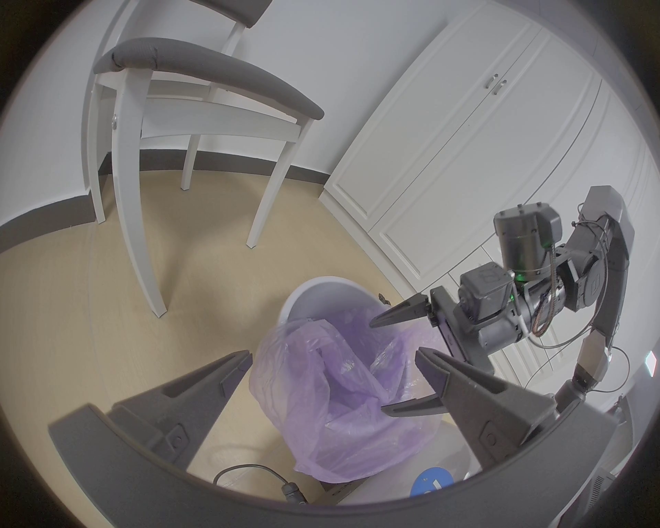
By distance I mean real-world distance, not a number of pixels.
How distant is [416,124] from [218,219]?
91.2cm

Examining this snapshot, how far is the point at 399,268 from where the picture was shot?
84.6cm

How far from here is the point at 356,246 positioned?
95.3cm

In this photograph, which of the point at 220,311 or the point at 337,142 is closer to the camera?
the point at 220,311

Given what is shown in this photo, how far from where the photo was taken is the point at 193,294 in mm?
359

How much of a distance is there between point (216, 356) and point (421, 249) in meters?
0.840

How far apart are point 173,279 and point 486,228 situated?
1050 mm

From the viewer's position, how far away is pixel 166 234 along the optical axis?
39.6cm

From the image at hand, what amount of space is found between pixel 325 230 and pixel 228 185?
1.651ft

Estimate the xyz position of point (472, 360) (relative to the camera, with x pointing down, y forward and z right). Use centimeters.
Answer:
(7.5, 10.7, 11.3)

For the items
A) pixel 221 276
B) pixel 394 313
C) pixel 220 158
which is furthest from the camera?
pixel 220 158

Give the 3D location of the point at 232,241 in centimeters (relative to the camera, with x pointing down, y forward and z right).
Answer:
(-7.7, 52.6, -31.0)

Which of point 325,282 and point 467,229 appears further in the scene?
point 467,229

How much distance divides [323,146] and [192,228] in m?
0.916

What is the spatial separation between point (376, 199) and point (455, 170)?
38.7cm

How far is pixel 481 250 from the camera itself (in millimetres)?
593

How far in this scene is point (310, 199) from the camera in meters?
1.028

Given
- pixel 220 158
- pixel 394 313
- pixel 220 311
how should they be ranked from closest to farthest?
1. pixel 394 313
2. pixel 220 311
3. pixel 220 158

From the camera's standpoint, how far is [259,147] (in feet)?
2.494

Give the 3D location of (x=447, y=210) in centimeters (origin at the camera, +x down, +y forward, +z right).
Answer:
(-22.9, 65.1, 49.7)

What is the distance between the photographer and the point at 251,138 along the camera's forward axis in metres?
0.690

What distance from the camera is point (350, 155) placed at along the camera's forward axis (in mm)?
866

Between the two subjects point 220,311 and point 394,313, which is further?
point 220,311
